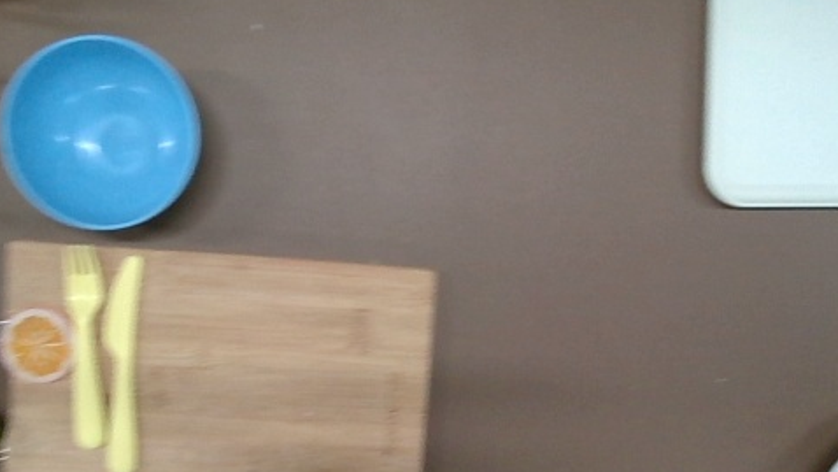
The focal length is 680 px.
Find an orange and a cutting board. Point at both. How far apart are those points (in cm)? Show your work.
Orange: pixel (35, 344), depth ≈ 52.0 cm
Cutting board: pixel (284, 371), depth ≈ 53.7 cm
Offset across the image ≈ 19.1 cm
Depth offset = 53.7 - 52.0 = 1.7 cm
Straight-line distance = sqrt(offset across the image^2 + depth offset^2) = sqrt(19.1^2 + 1.7^2) = 19.2 cm
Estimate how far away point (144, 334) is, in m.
0.528
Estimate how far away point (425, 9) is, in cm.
53.0
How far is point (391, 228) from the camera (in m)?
0.544
